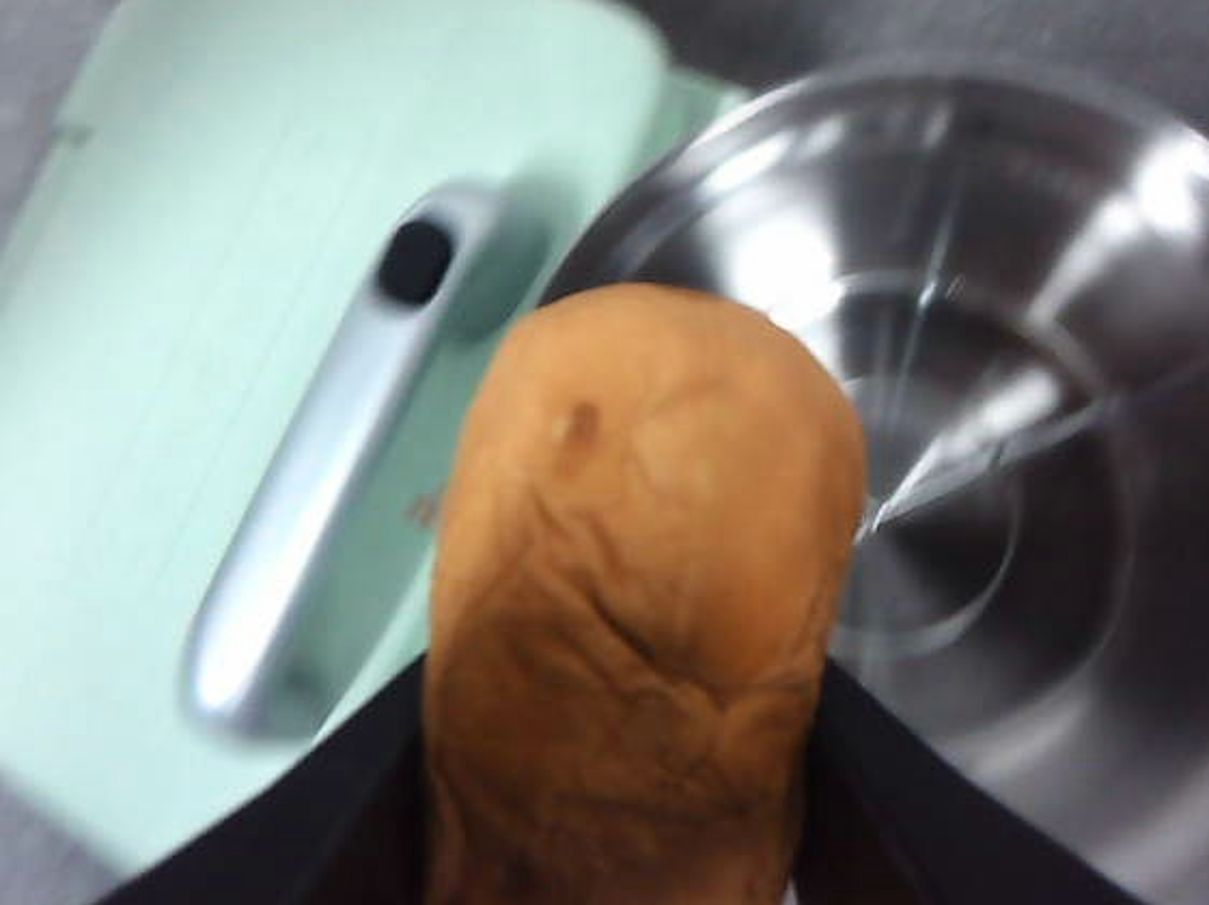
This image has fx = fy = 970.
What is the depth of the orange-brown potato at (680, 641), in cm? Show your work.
True span ~ 3.9 cm
Opposite edges: (431, 606), (824, 662)
Apparent span = sqrt((824 - 431)**2 + (662 - 606)**2) = 397 px
Distance = focal length * true span / apparent span = 970 * 3.9 / 397 = 9.5 cm
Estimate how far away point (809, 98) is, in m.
0.20
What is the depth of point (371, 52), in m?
0.26
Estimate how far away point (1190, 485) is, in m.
0.21
